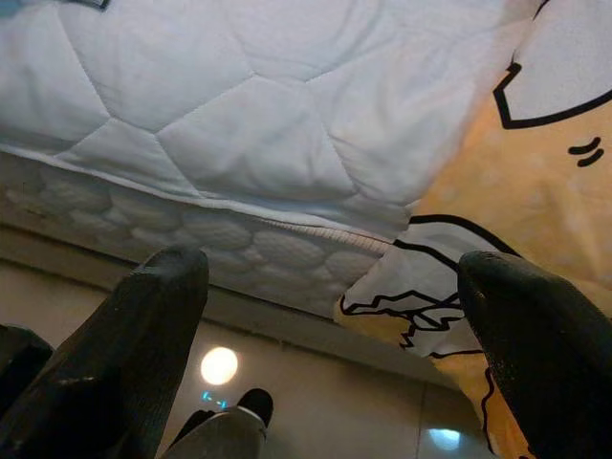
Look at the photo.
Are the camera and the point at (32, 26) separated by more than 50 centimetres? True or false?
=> false
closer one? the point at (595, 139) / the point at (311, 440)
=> the point at (595, 139)
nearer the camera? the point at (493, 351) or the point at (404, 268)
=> the point at (493, 351)
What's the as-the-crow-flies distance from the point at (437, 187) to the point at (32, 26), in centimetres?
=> 31.6 centimetres
